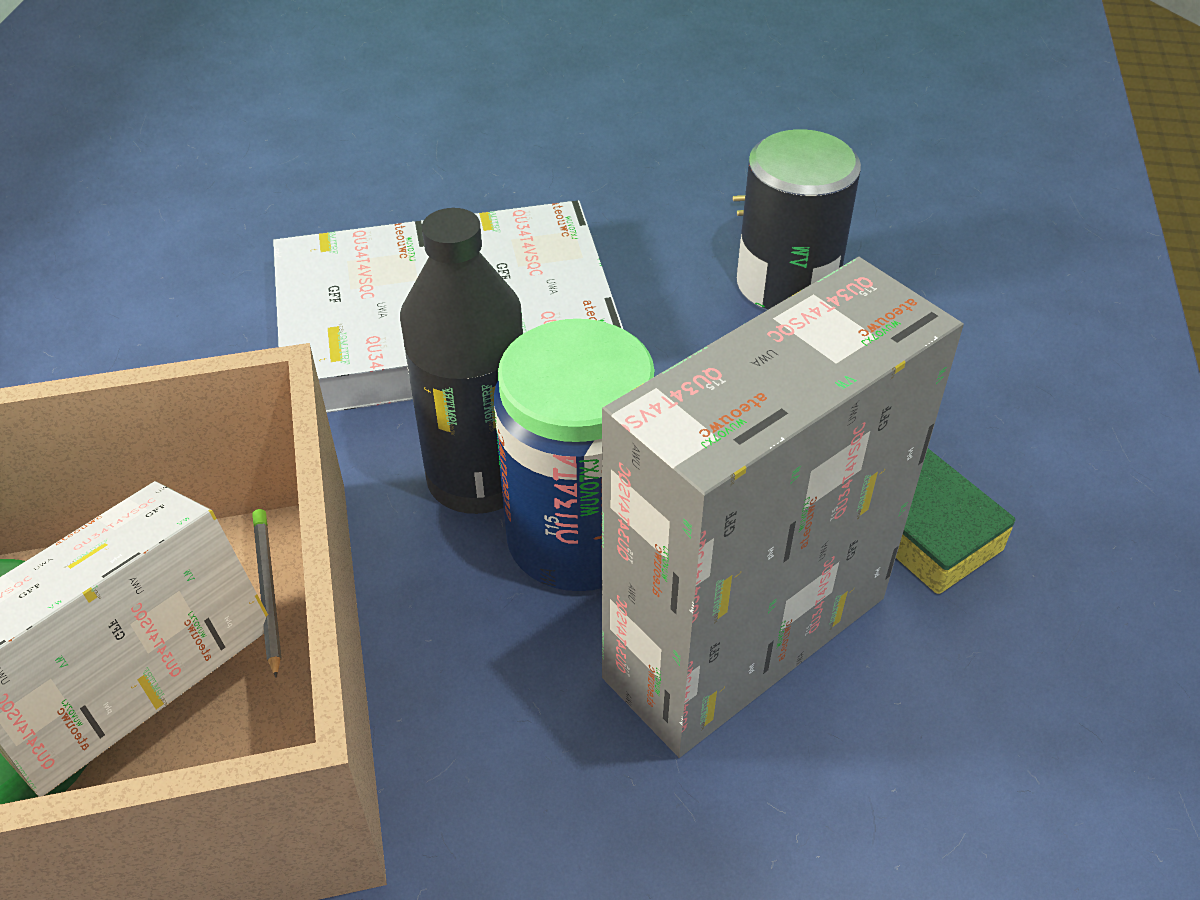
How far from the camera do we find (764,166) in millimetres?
791

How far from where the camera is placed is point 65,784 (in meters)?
0.586

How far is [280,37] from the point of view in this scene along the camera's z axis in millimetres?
1128

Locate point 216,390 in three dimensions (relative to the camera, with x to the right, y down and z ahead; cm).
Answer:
(-20.9, -3.2, 65.4)

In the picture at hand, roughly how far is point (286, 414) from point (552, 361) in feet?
0.542

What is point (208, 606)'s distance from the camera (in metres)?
0.595

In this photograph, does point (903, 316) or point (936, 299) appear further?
point (936, 299)

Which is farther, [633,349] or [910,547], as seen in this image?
[910,547]

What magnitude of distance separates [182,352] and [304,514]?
310 mm

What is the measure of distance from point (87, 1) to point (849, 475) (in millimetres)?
988

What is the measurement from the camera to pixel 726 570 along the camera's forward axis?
0.522 meters

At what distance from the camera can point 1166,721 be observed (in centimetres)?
63.5

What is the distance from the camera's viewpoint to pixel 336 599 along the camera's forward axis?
0.560m

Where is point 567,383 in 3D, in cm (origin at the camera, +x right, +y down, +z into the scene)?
(-1.6, -3.4, 60.9)

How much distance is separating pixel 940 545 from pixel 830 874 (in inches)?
7.80

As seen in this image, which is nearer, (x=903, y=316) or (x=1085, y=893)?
(x=903, y=316)

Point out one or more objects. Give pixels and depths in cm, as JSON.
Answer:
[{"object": "can", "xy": [795, 213], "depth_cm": 78.9}, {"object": "box", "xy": [763, 495], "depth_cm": 50.3}]

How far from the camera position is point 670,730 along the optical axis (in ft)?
2.006
